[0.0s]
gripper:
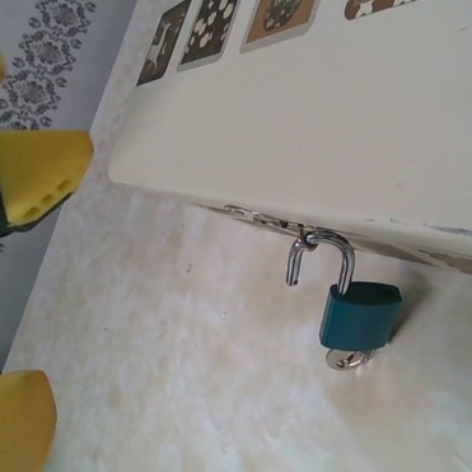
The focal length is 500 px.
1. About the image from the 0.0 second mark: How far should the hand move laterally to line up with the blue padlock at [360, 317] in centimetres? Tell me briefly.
2.1 cm to the right, approximately.
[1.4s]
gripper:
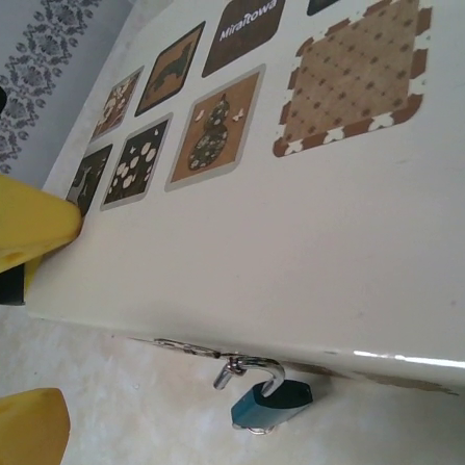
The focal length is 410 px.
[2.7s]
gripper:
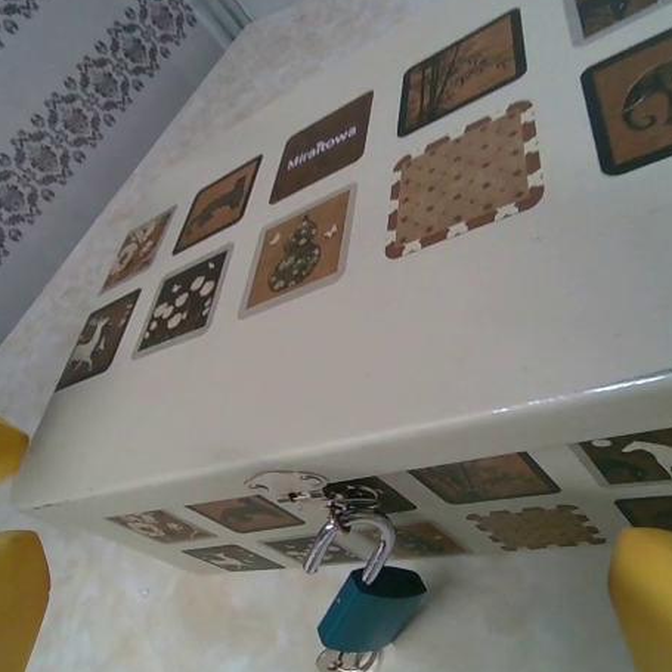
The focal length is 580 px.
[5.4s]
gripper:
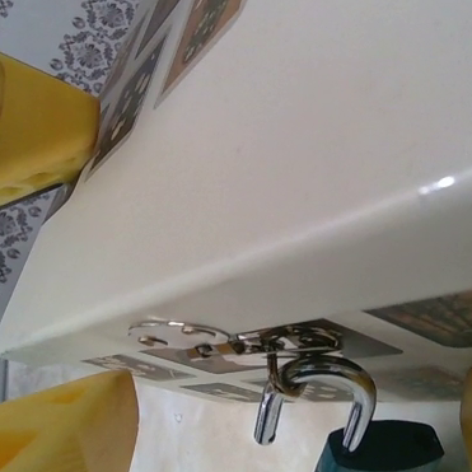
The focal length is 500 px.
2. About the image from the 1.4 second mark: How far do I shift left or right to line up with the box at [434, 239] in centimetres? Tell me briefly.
For the box at [434, 239]: 2.7 cm to the right.
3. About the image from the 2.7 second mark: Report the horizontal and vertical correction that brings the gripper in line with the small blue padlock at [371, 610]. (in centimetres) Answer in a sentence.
Translate 1.2 cm to the right and 6.6 cm down.
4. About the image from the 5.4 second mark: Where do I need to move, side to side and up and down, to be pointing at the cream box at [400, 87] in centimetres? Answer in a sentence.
Move 0.8 cm to the right and 6.3 cm up to align with the cream box at [400, 87].
